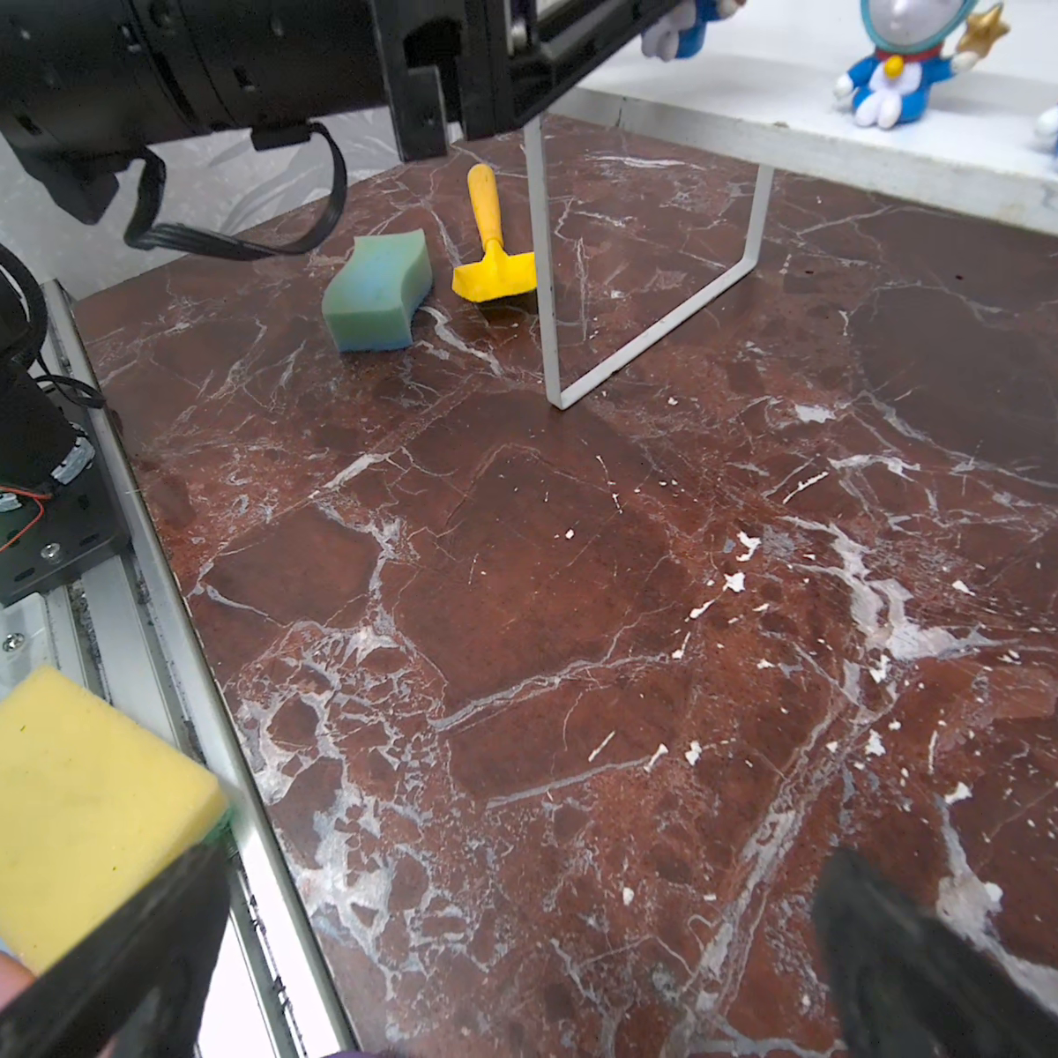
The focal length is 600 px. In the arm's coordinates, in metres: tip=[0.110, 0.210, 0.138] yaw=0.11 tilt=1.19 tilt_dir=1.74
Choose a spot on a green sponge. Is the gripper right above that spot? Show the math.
Green sponge: pixel (372, 299)
Going straight down, the gripper lands at: (567, 986)
Gap right in the image ≈ -0.109 m
Gap up in the image ≈ 0.371 m
Image right, in the arm's axes = (cos(yaw), sin(yaw)) = (cos(0.11), sin(0.11)) = (0.994, 0.110)
Image up, in the arm's axes = (-sin(yaw), cos(yaw)) = (-0.110, 0.994)
Move = gap right × image right + gap up × image up = -0.109 × (0.994, 0.110) + 0.371 × (-0.110, 0.994) = (-0.149, 0.357) m
New position = tip + move = (0.110, 0.210) + (-0.149, 0.357) = (-0.039, 0.567) m
Distance to move = √((-0.149)² + 0.357²) = 0.387 m
Lined up (within 0.02 m)? 0.387 ≥ 0.02, so no
